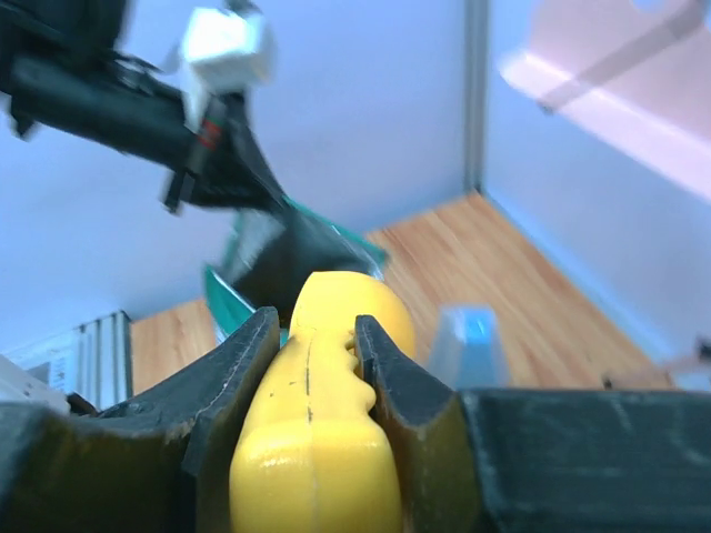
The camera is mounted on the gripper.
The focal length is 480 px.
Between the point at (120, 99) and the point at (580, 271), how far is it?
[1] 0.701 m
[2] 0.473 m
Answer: 1
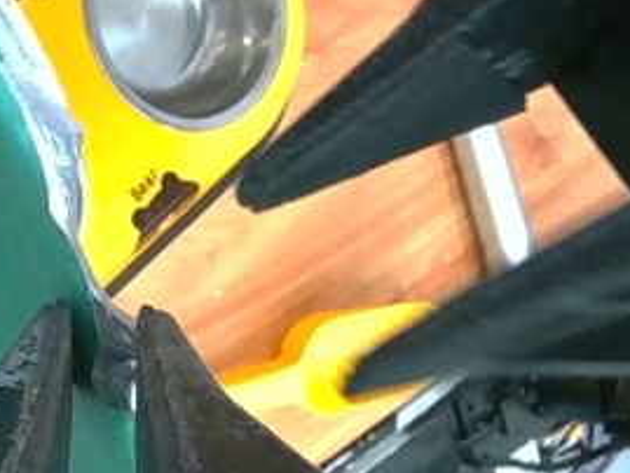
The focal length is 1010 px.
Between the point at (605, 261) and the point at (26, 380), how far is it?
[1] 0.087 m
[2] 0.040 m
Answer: 1
